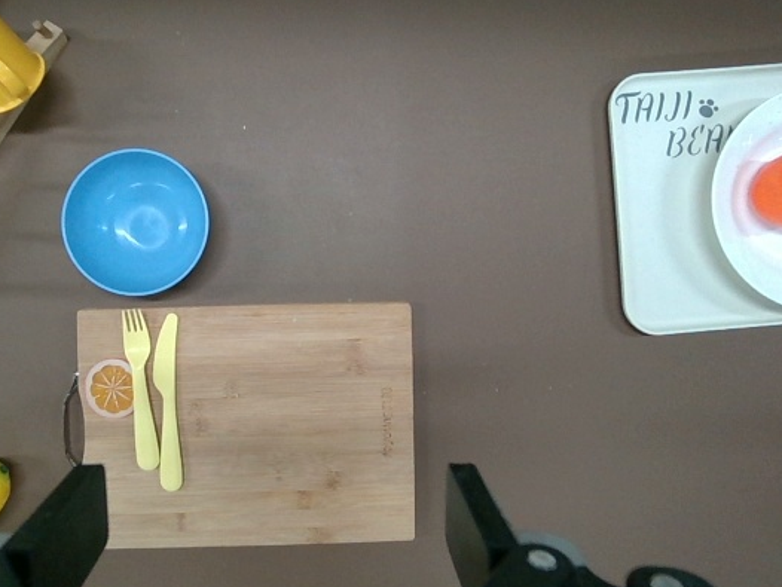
Before approaching the plate at (136, 219), the arm must first move 16.6 cm to the left and 6.6 cm up.
Compared with the fingertips, the orange at (109, 393) sits off to the side by 19.1 cm to the left.
From the end effector fingertips to the cutting board at (295, 393) it is 40.9 cm.
Relative to my fingers, the yellow fork at (133, 320) is on my left.
